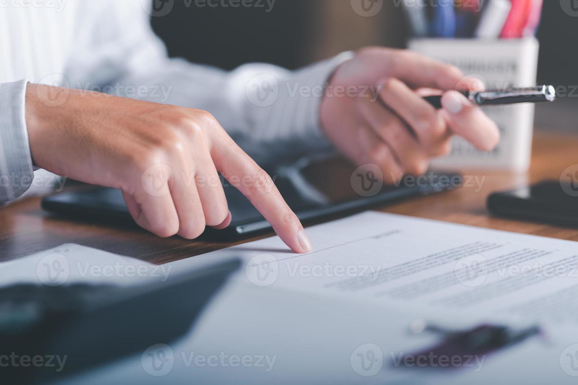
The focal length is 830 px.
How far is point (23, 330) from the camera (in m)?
0.36
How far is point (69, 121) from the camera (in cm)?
45.0
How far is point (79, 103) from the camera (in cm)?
46.1
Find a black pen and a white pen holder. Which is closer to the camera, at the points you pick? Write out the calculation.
Black pen: at (503, 96), depth ≈ 53.1 cm
White pen holder: at (495, 76), depth ≈ 67.8 cm
Depths: 53.1 < 67.8
Closer to the camera: black pen
